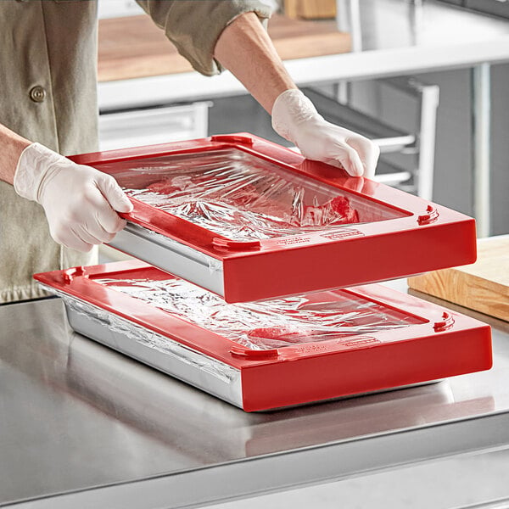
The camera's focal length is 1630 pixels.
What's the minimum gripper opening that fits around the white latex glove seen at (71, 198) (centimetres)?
10.0 cm.
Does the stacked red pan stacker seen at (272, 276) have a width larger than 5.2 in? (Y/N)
Y.
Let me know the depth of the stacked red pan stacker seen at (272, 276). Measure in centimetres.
192.6 cm.
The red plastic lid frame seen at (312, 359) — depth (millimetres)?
1981 mm.
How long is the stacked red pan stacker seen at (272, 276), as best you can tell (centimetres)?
58.0 cm.
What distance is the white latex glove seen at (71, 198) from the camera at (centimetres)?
213.2 cm.
